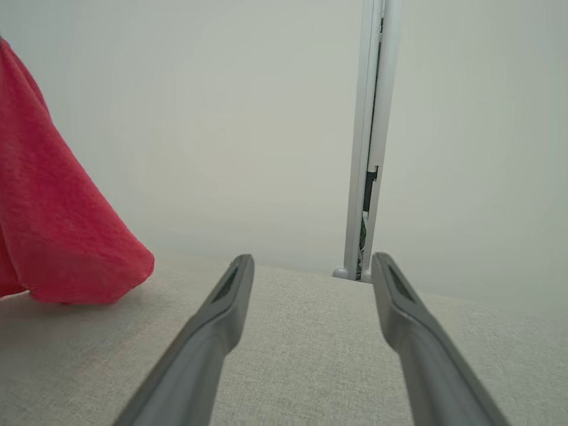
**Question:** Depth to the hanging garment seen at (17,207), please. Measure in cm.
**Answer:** ~27.7 centimeters

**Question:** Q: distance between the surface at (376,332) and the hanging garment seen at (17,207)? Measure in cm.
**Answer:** ~37.6 centimeters

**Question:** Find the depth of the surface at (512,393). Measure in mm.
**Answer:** ~238 millimeters

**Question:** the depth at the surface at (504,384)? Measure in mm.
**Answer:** ~248 millimeters

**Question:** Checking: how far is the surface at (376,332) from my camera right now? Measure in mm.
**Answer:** ~316 millimeters

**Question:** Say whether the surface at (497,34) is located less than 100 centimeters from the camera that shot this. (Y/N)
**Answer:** Y

